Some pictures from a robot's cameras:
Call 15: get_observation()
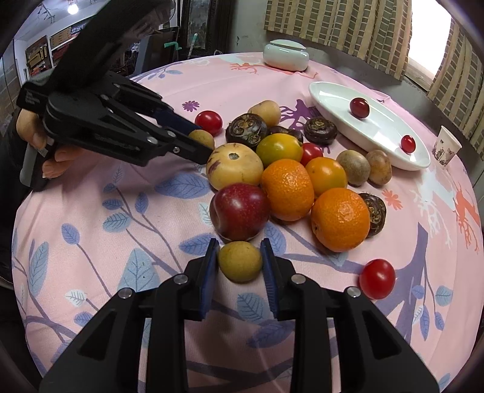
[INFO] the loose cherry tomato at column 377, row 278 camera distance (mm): 94
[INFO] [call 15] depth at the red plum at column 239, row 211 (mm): 108
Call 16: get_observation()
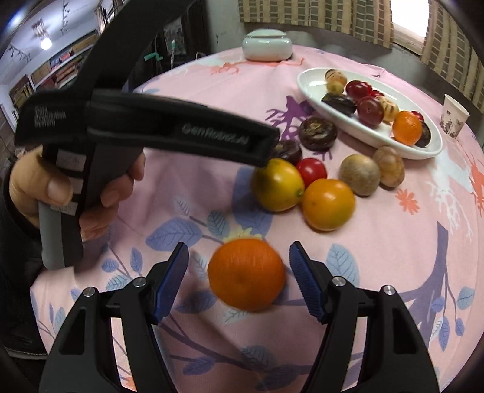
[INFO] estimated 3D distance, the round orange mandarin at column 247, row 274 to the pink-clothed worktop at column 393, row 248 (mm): 125
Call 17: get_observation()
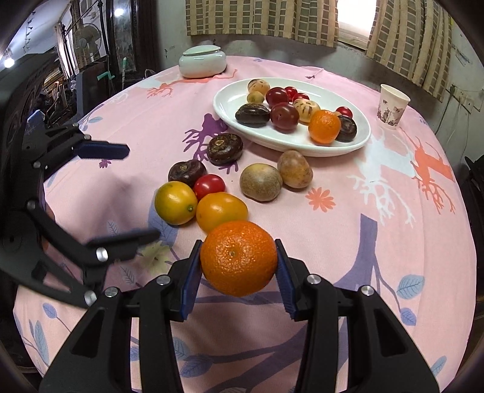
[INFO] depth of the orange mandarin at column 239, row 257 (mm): 92
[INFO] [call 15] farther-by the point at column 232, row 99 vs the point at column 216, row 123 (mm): 72
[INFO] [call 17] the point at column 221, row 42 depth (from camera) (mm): 884
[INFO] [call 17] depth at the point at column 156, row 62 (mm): 1106
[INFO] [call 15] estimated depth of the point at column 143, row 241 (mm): 122
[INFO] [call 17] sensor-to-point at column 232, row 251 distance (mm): 95
